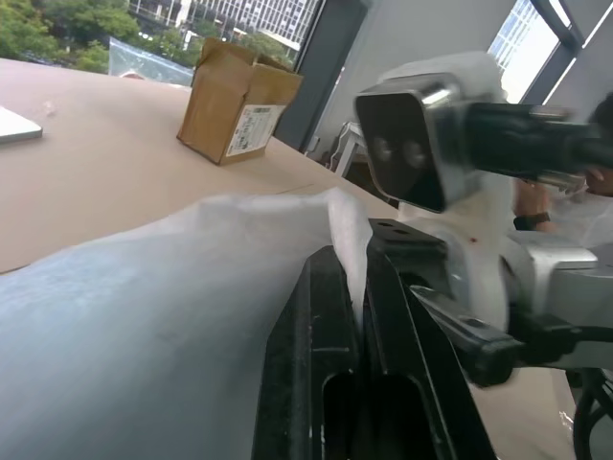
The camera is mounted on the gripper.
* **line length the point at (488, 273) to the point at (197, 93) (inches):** 16.7
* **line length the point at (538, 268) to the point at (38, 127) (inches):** 16.4
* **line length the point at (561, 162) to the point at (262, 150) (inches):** 20.3
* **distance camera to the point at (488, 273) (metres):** 0.146
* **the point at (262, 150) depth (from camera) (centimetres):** 58.7
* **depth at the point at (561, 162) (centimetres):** 10.2
